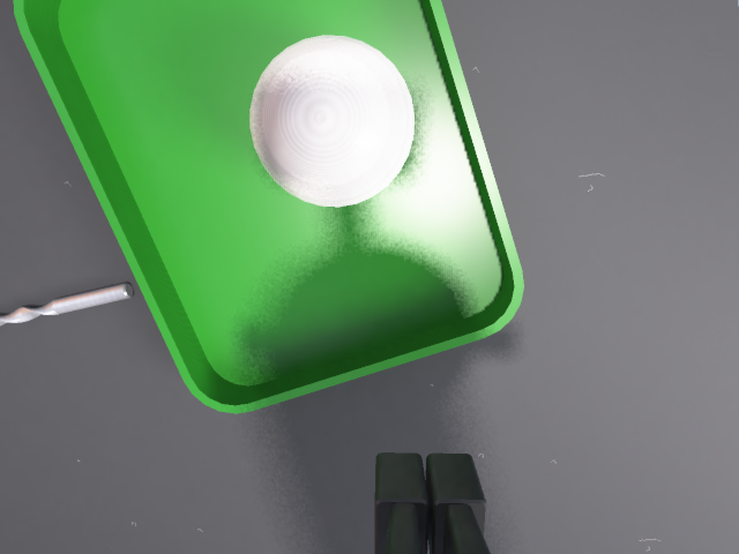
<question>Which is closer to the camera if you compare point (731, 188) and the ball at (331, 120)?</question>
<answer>ball at (331, 120)</answer>
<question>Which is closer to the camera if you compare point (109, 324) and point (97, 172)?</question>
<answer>point (97, 172)</answer>
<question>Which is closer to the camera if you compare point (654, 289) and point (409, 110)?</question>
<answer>point (409, 110)</answer>
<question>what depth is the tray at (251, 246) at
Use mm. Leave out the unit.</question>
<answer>213</answer>
